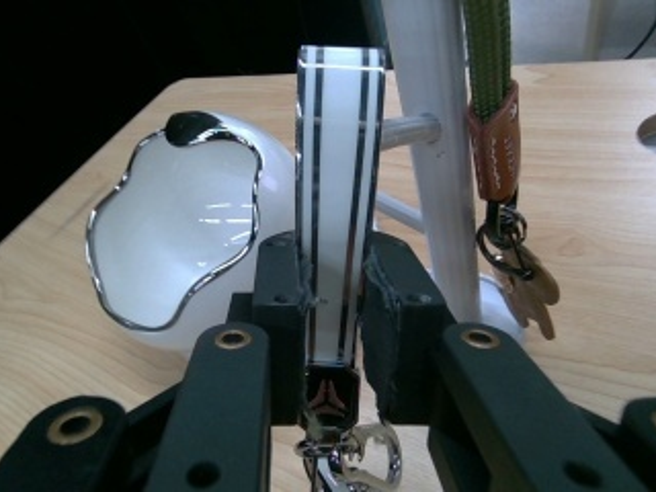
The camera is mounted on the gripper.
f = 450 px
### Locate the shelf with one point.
This image doesn't seem to have a shelf in it.

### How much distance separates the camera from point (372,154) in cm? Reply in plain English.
9.2 cm, roughly.

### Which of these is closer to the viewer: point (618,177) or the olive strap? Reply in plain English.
The nearer one is the olive strap.

